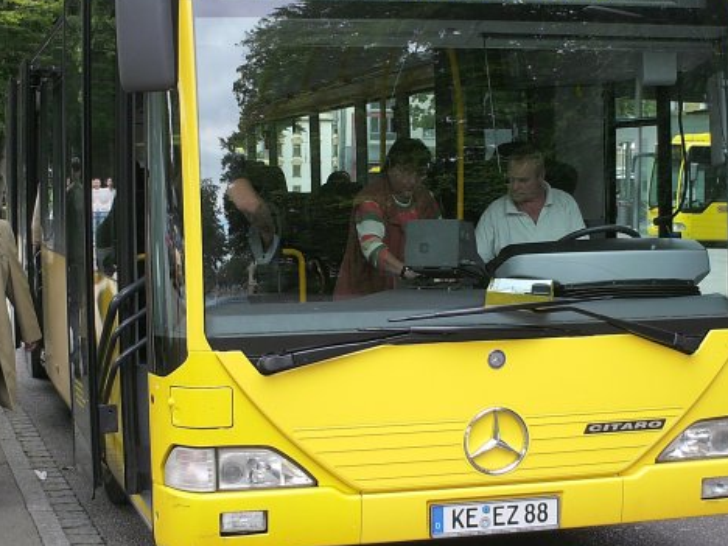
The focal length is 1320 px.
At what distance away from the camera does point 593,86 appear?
576 centimetres

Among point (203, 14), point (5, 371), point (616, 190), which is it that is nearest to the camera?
point (203, 14)

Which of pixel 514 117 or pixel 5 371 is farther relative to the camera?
pixel 5 371

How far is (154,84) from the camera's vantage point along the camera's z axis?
4.67m

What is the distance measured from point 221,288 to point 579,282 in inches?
57.5

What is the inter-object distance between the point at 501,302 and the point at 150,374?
1.43 metres

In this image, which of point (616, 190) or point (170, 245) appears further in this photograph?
point (616, 190)

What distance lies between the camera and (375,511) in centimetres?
514

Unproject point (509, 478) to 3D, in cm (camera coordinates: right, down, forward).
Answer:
(58, 82, 527)

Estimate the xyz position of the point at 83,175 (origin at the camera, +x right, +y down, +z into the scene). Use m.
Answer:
(-1.36, -0.47, 6.37)

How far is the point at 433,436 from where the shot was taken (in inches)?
204

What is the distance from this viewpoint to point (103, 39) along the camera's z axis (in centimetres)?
607

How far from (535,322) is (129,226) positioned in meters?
1.72

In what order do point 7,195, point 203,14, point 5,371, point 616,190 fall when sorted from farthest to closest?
point 7,195
point 5,371
point 616,190
point 203,14

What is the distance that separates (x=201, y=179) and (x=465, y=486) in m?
1.59

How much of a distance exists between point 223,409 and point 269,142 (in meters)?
1.08

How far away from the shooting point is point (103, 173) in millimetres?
6277

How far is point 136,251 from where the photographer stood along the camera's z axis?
545cm

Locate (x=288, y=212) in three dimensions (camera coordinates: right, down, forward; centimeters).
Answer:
(-31, -25, 535)

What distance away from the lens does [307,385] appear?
5045 millimetres

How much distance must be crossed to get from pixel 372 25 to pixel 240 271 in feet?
3.66

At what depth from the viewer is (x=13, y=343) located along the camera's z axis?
729 centimetres

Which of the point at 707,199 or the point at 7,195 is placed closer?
the point at 707,199
